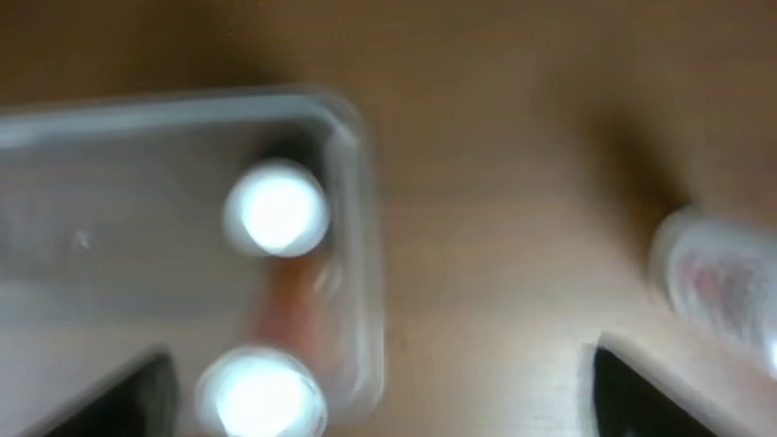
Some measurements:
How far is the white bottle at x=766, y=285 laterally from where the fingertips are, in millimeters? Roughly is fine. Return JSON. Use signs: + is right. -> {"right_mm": 183}
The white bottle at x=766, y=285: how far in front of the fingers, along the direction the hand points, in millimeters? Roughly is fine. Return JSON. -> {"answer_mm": 132}
